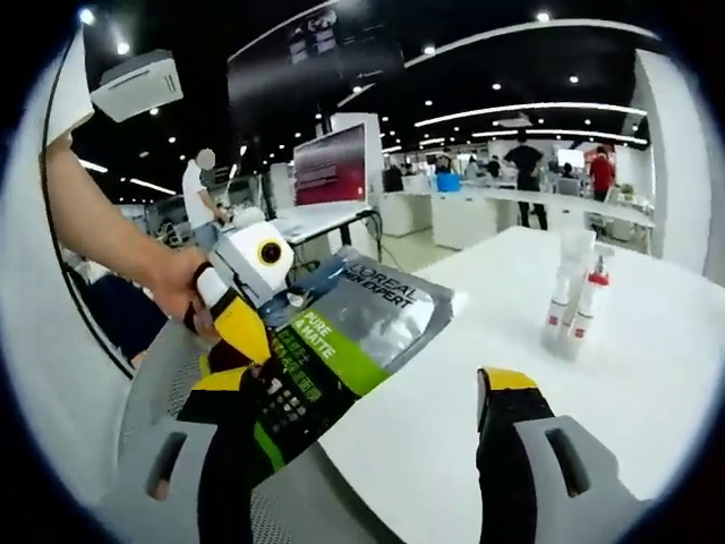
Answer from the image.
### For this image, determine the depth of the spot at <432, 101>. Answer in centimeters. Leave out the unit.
384.9

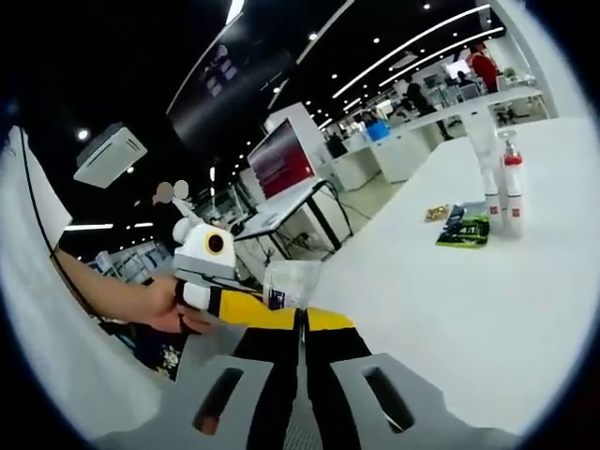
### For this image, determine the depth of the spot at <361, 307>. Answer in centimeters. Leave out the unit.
32.7

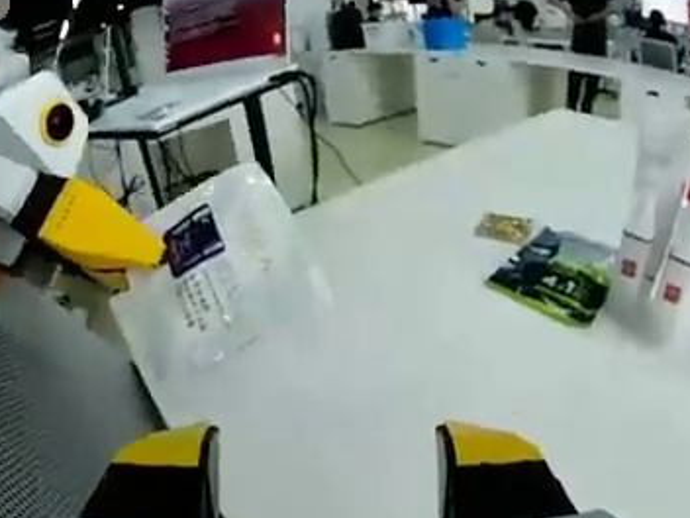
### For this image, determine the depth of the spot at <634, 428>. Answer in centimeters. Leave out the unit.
23.1

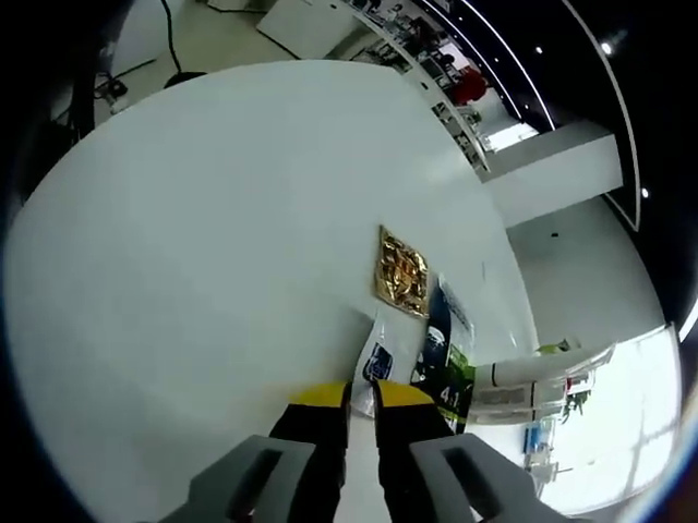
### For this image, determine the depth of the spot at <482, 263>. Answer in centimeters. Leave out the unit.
38.2

